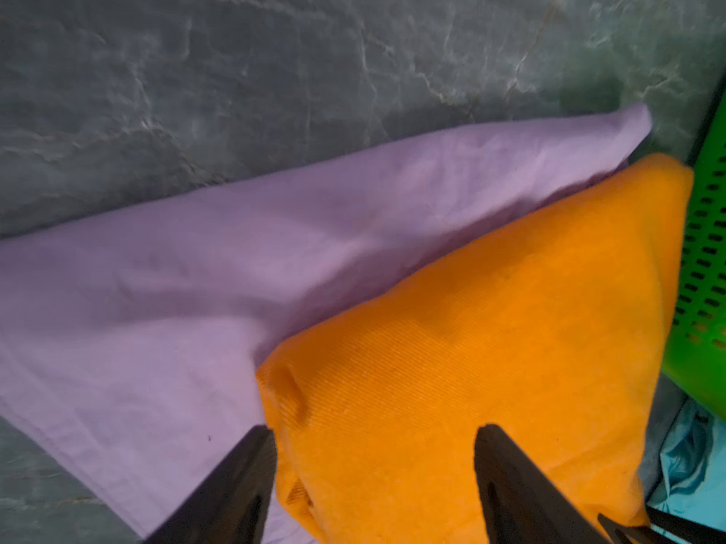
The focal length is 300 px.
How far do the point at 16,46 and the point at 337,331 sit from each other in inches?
4.96

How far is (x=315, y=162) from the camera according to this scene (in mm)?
123

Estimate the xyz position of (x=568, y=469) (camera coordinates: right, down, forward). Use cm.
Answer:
(12.3, 11.1, 18.2)

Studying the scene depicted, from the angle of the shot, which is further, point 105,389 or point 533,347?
point 533,347

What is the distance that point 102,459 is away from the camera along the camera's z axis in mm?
128

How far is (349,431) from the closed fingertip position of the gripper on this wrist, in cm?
2.6

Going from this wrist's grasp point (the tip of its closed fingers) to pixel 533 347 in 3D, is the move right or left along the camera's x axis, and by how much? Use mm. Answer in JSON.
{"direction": "right", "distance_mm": 78}

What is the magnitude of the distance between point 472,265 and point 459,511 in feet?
0.37

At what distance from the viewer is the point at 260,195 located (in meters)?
0.12

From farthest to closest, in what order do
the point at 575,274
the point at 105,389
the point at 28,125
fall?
the point at 575,274, the point at 105,389, the point at 28,125

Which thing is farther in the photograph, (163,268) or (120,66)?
(163,268)

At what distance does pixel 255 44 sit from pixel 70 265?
0.312 feet

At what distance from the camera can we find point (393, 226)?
137 millimetres

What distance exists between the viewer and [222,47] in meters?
0.10

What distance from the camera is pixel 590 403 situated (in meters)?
0.16

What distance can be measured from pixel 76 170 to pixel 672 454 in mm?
535

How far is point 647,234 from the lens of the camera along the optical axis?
149 millimetres

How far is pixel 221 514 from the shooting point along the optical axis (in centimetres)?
6.4

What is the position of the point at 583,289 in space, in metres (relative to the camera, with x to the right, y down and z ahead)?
(0.105, 0.008, 0.143)

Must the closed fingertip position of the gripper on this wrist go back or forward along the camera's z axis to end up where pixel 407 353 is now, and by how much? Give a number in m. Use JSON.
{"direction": "forward", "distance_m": 0.024}

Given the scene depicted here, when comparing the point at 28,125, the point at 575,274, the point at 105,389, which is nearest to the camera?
the point at 28,125

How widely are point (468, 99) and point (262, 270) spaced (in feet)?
0.37

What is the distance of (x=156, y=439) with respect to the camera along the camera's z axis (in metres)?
0.13

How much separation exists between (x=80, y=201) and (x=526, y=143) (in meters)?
0.18

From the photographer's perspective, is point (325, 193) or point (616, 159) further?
point (616, 159)

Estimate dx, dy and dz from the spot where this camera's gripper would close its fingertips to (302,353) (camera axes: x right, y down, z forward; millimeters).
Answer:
(-25, -20, 22)

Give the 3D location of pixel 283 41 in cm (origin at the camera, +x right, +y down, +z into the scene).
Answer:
(-2.8, -7.6, 10.6)
